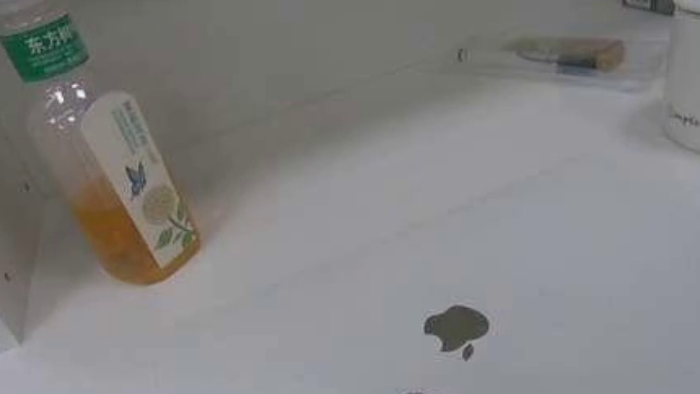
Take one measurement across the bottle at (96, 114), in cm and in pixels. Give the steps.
Real span ≈ 6.3 cm
Edge pixels: (36, 144), (133, 96)
Apparent span = √((133 − 36)² + (144 − 96)²) = 108 px
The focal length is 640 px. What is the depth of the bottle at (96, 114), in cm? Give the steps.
Distance = focal length × real span / apparent span = 640 × 6.3 / 108 = 37.3 cm
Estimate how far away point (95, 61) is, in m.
0.567
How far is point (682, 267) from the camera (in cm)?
32.5
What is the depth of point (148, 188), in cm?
41.8
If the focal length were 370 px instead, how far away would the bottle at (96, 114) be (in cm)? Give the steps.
Distance = focal length × real span / apparent span = 370 × 6.3 / 108 = 21.6 cm
